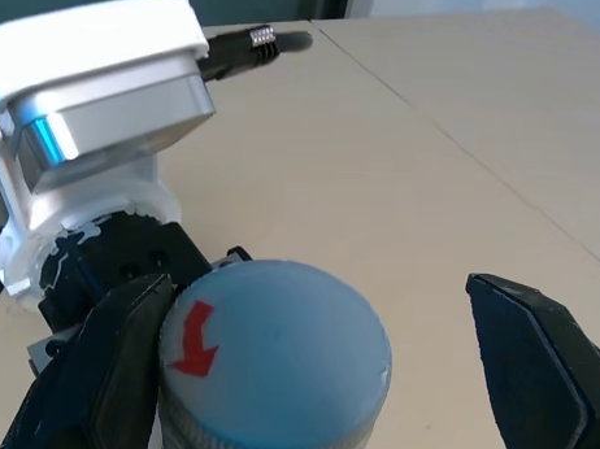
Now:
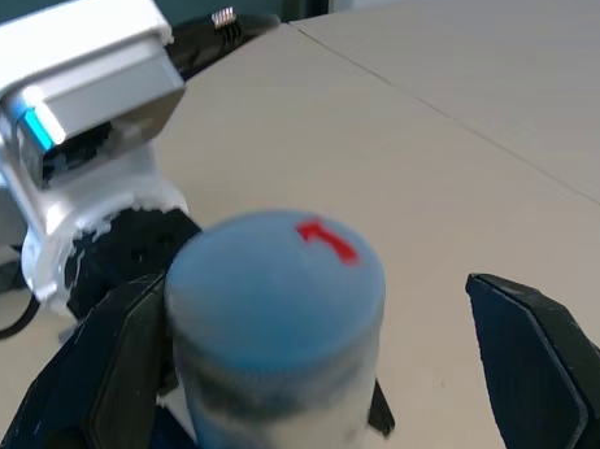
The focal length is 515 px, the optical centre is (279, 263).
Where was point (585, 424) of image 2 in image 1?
on the gripper
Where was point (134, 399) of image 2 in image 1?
on the gripper
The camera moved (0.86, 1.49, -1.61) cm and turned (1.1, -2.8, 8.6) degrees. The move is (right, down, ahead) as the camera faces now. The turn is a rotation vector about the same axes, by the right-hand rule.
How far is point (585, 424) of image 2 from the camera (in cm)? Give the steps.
Match in image 1: it moves with the camera, so can't triangulate
Estimated depth ≈ 7.5 cm
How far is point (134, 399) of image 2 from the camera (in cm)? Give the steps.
Match in image 1: it moves with the camera, so can't triangulate
Estimated depth ≈ 9.2 cm
